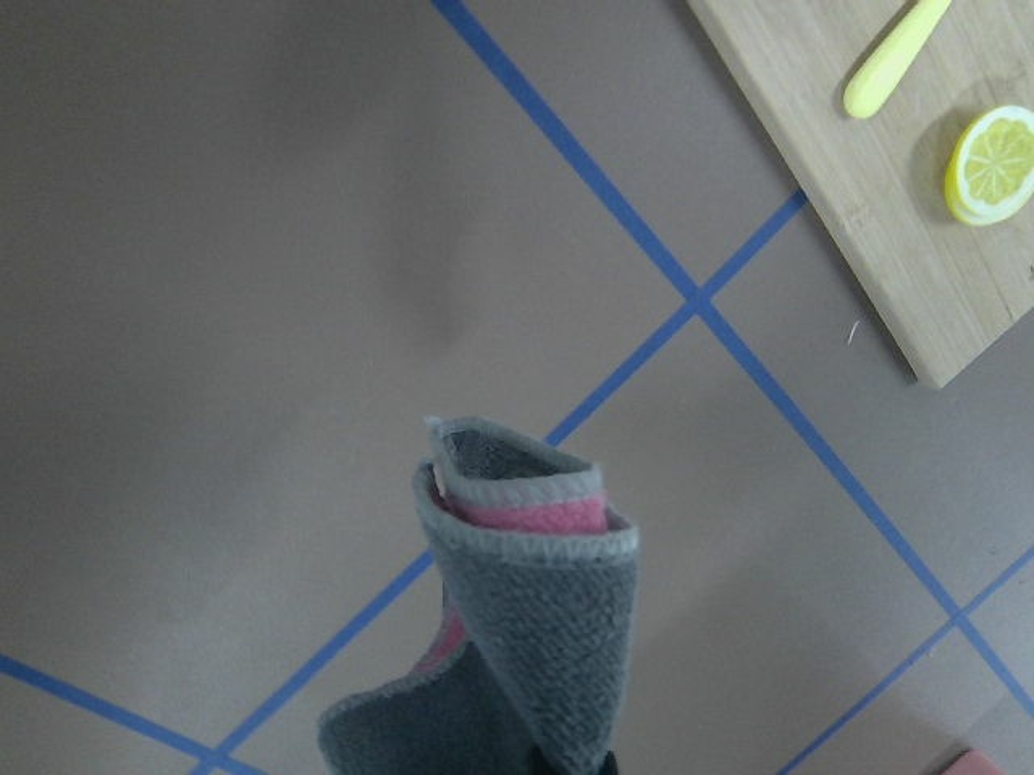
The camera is 0.360 meters above the table.
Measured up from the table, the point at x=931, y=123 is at 0.016 meters.
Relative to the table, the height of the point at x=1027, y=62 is 0.016 meters.
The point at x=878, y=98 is 0.023 meters above the table.
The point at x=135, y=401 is 0.000 meters above the table.
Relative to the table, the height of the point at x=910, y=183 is 0.015 meters.
